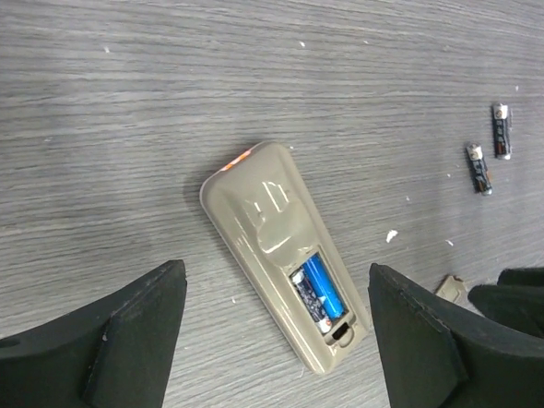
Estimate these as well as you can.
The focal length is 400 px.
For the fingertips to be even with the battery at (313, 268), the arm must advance 3.3 centimeters.
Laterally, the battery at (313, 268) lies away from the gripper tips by 1.9 centimeters to the right.
